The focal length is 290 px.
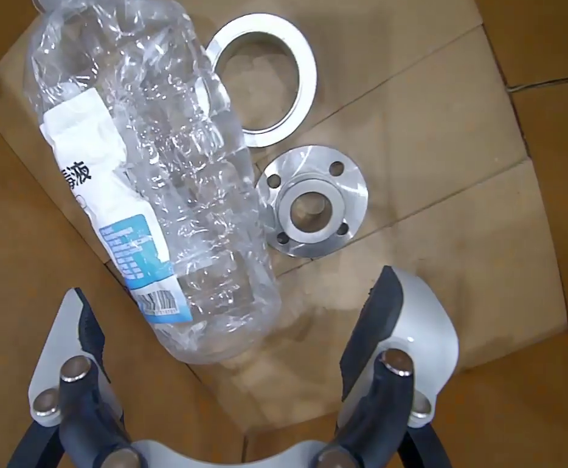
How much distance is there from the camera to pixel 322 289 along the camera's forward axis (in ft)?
0.575

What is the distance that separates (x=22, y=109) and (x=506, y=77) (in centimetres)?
24.3

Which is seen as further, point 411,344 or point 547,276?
point 547,276

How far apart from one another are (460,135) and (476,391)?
0.134 meters

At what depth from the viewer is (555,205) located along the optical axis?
150 millimetres

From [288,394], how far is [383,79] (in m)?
0.194

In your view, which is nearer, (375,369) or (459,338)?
(375,369)

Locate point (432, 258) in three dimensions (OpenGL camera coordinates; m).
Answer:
(0.078, -0.015, -0.167)

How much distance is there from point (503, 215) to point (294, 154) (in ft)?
0.356

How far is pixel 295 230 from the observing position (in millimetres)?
160

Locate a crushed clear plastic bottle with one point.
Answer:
(148, 180)

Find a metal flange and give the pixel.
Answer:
(312, 200)

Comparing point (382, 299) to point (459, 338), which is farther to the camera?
point (459, 338)

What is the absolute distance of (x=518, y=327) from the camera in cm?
17.4

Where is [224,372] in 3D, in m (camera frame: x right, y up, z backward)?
(-0.042, -0.098, -0.195)

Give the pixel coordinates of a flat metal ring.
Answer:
[266, 79]

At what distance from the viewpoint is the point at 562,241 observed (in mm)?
155

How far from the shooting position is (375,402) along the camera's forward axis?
0.064 meters

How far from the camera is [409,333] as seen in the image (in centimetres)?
7.6

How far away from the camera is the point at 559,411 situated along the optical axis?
0.138 meters
